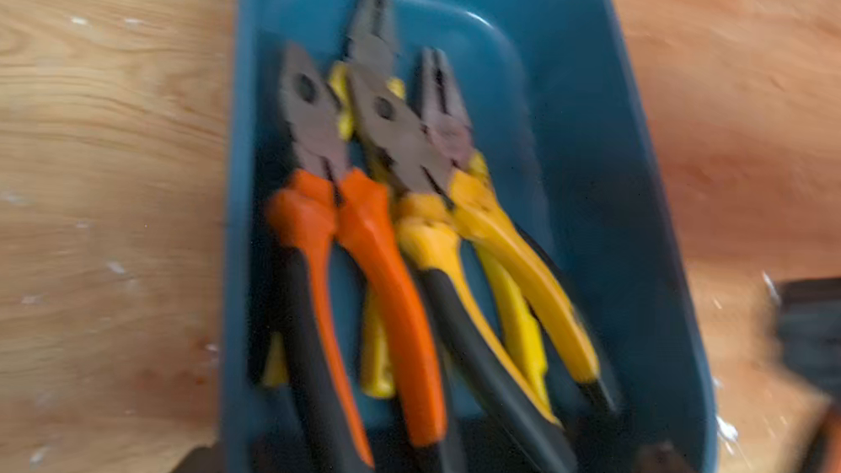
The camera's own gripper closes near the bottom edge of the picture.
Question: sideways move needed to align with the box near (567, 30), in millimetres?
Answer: 70 mm right

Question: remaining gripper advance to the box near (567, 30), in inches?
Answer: 8.0 in

